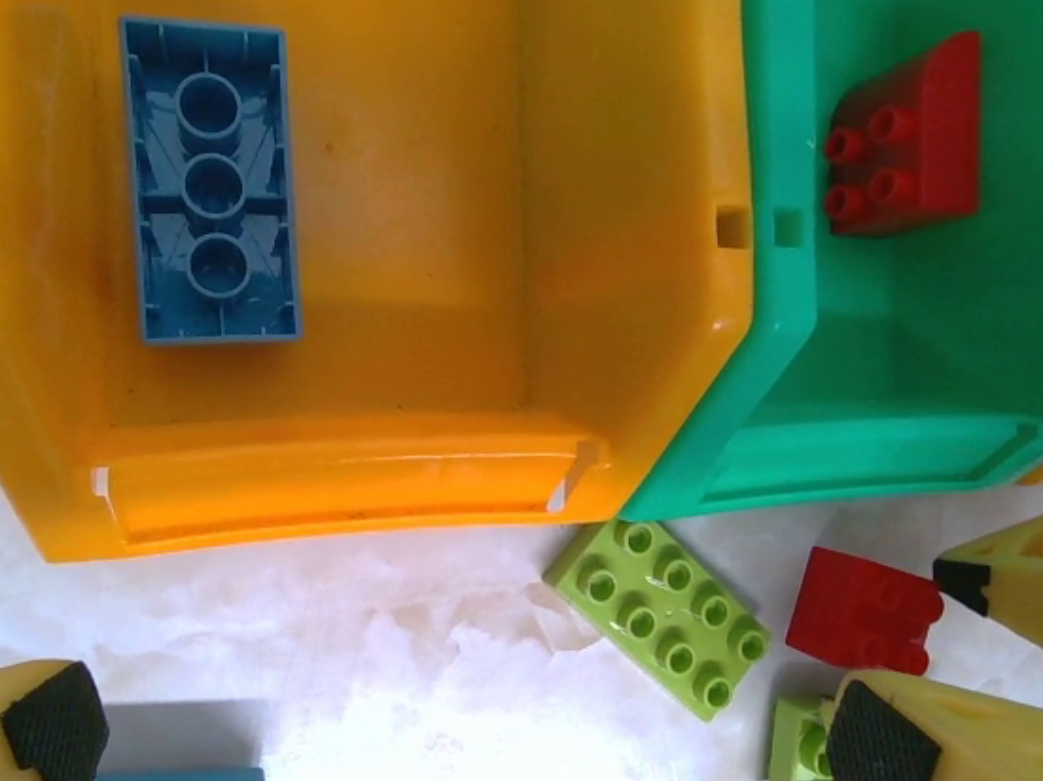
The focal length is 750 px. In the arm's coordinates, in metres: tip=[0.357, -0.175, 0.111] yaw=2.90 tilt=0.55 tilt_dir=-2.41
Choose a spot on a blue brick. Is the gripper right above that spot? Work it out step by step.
Blue brick: pixel (211, 180)
Where the gripper would land: (335, 564)
Offset right in the picture ≈ -0.030 m
Offset up in the picture ≈ 0.085 m
Picture right, in the arm's axes = (cos(yaw), sin(yaw)) = (cos(2.90), sin(2.90)) = (-0.971, 0.239)
Picture up, in the arm's axes = (-sin(yaw), cos(yaw)) = (-0.239, -0.971)
Move = offset right × picture right + offset up × picture up = -0.030 × (-0.971, 0.239) + 0.085 × (-0.239, -0.971) = (0.009, -0.090) m
Goal = tip + move = (0.357, -0.175) + (0.009, -0.090) = (0.366, -0.265) m
Length of the move = √(0.009² + (-0.090)²) = 0.090 m
Lined up (within 0.02 m)? 0.090 ≥ 0.02, so no
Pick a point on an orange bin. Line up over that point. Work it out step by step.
Orange bin: pixel (432, 216)
Where the gripper would land: (335, 564)
Offset right in the picture ≈ 0.022 m
Offset up in the picture ≈ 0.087 m
Picture right, in the arm's axes = (cos(yaw), sin(yaw)) = (cos(2.90), sin(2.90)) = (-0.971, 0.239)
Picture up, in the arm's axes = (-sin(yaw), cos(yaw)) = (-0.239, -0.971)
Move = offset right × picture right + offset up × picture up = 0.022 × (-0.971, 0.239) + 0.087 × (-0.239, -0.971) = (-0.042, -0.079) m
Goal = tip + move = (0.357, -0.175) + (-0.042, -0.079) = (0.315, -0.254) m
Length of the move = √((-0.042)² + (-0.079)²) = 0.089 m
Lined up before the move (within 0.02 m)? 0.089 ≥ 0.02, so no
